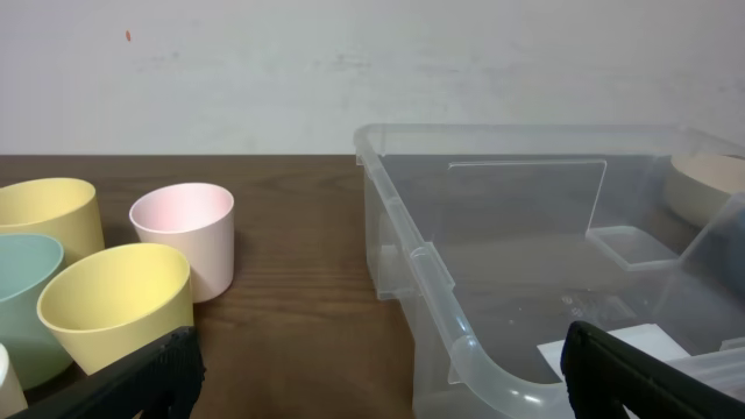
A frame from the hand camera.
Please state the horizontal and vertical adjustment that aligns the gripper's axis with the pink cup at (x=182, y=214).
6.8 in to the left, 3.1 in down
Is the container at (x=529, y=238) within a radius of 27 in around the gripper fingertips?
yep
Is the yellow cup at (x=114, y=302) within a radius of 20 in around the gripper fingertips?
yep
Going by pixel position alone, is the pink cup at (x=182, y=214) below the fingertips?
nope
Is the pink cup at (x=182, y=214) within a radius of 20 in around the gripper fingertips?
yep
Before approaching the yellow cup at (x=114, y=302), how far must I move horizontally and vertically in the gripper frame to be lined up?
7.1 in to the left, 3.9 in down
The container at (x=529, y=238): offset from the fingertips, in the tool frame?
7.0 in to the right, 5.9 in down, 12.2 in forward
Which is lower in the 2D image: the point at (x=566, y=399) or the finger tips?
the point at (x=566, y=399)
